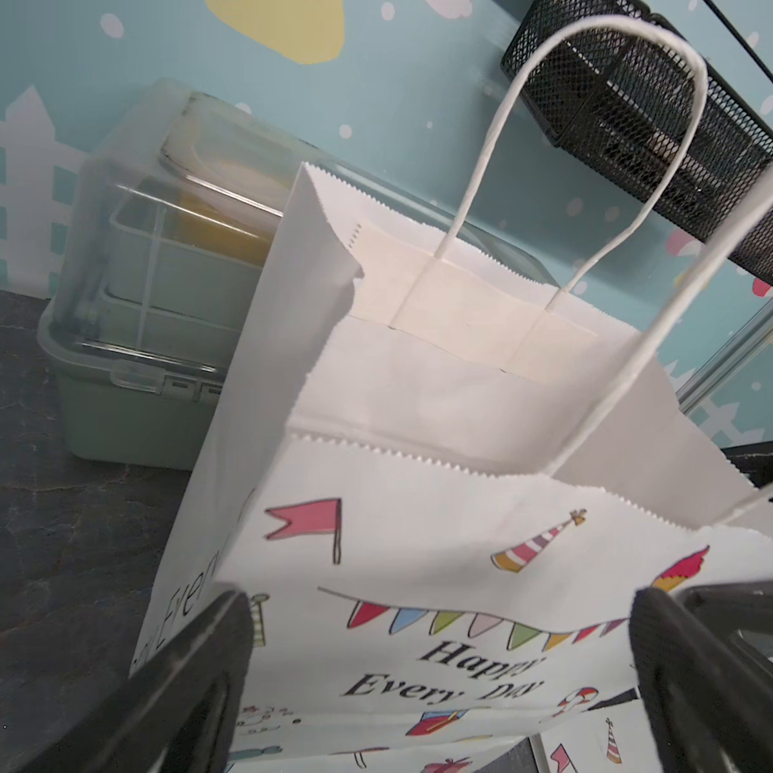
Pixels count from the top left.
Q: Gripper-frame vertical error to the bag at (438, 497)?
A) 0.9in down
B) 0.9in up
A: B)
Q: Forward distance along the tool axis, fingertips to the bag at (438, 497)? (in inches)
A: 0.4in
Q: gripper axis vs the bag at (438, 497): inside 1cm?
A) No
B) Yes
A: A)
